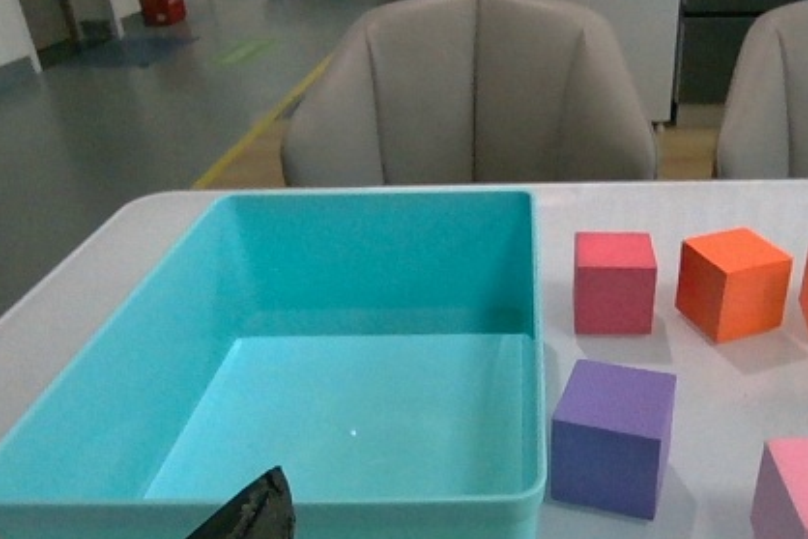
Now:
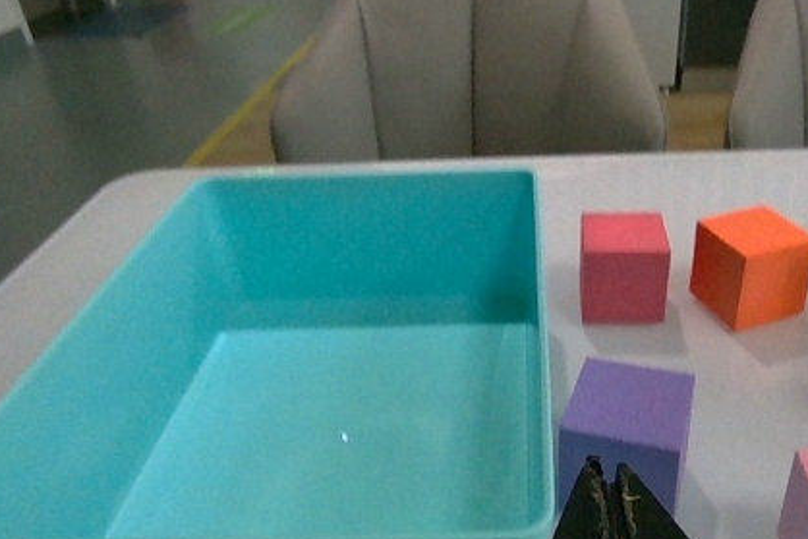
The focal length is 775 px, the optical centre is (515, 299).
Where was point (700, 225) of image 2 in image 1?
[685, 244]
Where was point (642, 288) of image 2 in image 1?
[631, 302]
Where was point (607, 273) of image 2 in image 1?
[598, 287]
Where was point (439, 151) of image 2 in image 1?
[441, 178]
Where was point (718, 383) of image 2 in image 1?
[699, 389]
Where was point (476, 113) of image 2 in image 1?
[477, 142]
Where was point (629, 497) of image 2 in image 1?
on the gripper
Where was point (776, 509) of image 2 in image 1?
[749, 497]
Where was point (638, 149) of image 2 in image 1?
[630, 177]
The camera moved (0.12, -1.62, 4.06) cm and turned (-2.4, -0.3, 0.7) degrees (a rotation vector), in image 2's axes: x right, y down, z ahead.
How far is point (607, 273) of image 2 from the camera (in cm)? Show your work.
In image 1: (598, 287)
Lens distortion: small
Without the rotation = (598, 287) rotated by (2.4, 0.3, -0.7) degrees = (602, 253)
Disparity in y = 253 - 273 = -20 px
Pixels from centre = 253 - 299 = -46 px
Depth = (focal length × move down - pixels from centre × move ahead) / disparity = (775 × (-1.62) - (-46) × 4.06) / (-20) = (-1255.5 - (-186.76)) / (-20) = -1068.74 / (-20) = 53.4 cm
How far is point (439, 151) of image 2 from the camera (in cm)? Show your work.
In image 1: (441, 178)
Lens distortion: small
Without the rotation = (441, 178) rotated by (2.4, 0.3, -0.7) degrees = (443, 145)
Disparity in y = 145 - 151 = -6 px, too small to triangulate
Estimated depth ≈ 104.5 cm
